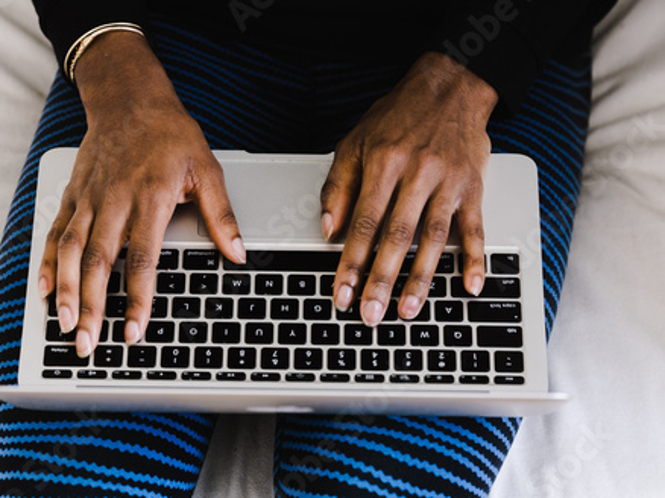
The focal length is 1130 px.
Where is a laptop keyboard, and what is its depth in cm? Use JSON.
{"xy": [298, 325], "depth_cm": 64.0}
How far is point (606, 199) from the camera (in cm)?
82.9
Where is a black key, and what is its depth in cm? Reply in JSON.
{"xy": [287, 261], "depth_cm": 64.8}
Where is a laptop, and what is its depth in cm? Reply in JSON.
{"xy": [296, 313], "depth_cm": 64.2}
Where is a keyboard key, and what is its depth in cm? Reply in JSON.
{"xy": [494, 312], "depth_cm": 63.8}
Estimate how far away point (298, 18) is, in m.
0.778
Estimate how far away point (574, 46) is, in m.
0.788
